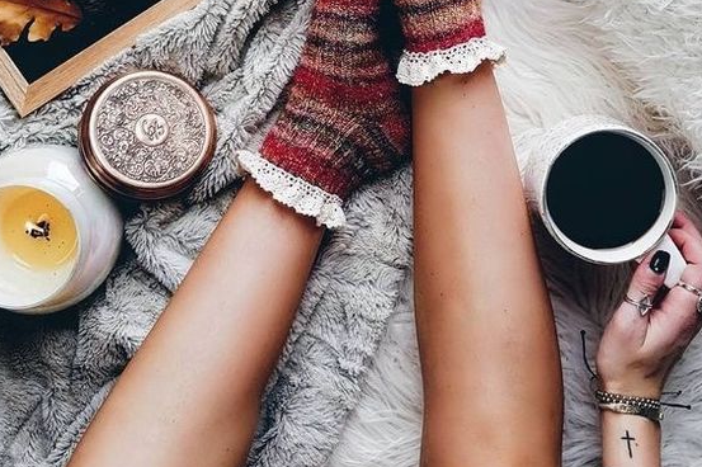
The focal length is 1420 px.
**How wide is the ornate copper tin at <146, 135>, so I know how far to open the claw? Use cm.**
Approximately 9.5 centimeters

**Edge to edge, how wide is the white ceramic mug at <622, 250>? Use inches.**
Approximately 3.6 inches

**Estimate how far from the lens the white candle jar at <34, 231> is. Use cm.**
Approximately 96.0 centimeters

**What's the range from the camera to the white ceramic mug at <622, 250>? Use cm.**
Approximately 93.4 centimeters

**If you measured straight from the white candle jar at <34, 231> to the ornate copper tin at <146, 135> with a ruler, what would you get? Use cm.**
Approximately 10.1 centimeters

